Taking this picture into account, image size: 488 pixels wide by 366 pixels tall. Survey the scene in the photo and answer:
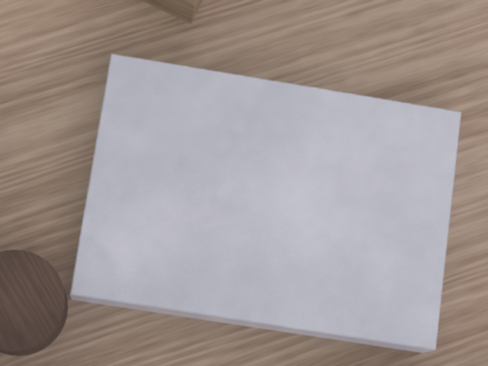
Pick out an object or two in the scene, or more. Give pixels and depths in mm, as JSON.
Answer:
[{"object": "box", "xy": [268, 205], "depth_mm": 708}]

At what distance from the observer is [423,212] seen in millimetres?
717

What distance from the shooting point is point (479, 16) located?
777 mm

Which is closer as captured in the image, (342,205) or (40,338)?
(40,338)

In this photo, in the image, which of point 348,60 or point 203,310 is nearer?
point 203,310

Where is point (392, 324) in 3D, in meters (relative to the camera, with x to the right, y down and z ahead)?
(0.085, 0.081, 0.702)

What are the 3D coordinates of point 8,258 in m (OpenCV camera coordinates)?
(-0.129, 0.041, 0.672)

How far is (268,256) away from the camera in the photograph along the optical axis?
0.70 metres

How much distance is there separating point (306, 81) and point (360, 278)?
13.2cm

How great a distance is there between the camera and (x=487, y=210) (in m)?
0.75

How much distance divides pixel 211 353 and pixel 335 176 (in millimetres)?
126

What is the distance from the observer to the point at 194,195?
0.70 m

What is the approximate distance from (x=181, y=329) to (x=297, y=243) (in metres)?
0.09

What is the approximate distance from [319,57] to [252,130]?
0.254 ft

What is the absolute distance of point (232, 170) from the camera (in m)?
0.71

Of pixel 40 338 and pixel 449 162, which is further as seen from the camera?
pixel 449 162

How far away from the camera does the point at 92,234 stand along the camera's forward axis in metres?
0.69

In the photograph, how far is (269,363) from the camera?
72.1 centimetres
